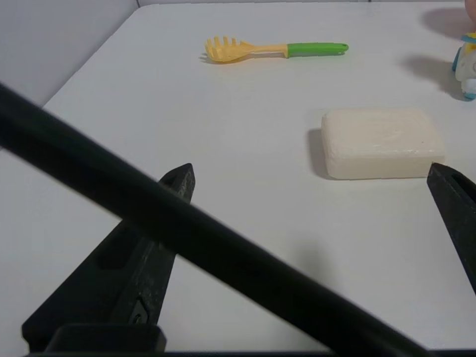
Measure longest side of the white soap bar. [cm] 8.7
quick check: the green handle or the white soap bar closer to cam? white soap bar
